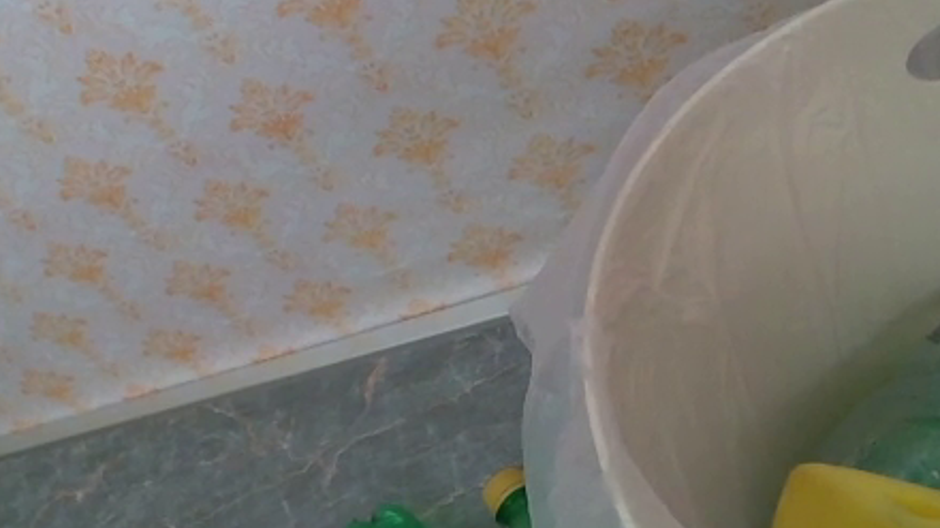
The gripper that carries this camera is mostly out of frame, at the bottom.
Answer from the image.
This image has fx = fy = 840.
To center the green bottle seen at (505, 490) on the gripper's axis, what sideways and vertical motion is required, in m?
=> right 0.089, down 0.303
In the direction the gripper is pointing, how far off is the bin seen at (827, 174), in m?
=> 0.221
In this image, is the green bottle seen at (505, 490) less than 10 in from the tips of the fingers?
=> no
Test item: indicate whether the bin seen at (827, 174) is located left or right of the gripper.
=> right
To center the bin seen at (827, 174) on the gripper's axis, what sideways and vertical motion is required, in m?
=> right 0.181, down 0.062
